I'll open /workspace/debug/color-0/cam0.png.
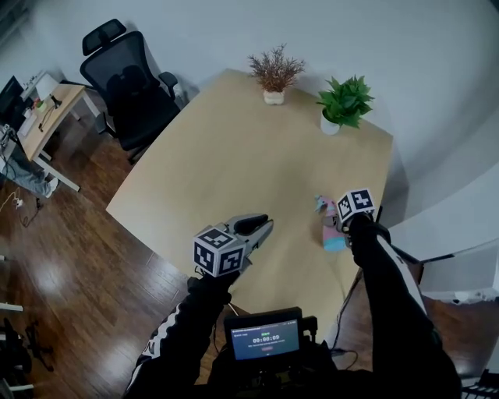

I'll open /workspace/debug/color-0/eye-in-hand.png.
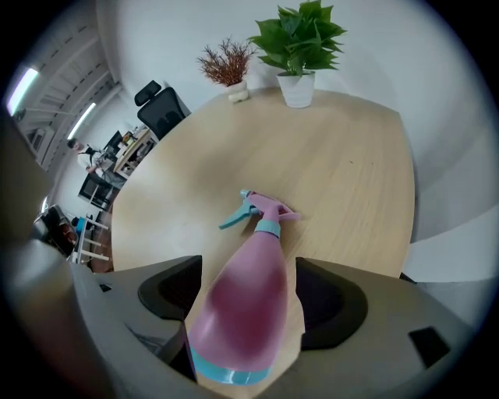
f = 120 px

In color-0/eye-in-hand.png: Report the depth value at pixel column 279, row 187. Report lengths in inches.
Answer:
Around 10.7 inches
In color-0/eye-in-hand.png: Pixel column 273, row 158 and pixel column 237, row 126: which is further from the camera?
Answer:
Pixel column 237, row 126
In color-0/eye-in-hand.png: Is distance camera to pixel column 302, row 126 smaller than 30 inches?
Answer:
Yes
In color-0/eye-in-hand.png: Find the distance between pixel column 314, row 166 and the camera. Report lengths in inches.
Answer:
Around 10.5 inches
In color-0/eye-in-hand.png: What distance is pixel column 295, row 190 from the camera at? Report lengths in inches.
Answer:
Around 10.1 inches
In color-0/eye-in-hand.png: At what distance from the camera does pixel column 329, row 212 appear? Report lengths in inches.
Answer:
Around 8.3 inches
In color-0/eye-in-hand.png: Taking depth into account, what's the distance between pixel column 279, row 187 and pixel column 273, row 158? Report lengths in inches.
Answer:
Around 3.8 inches
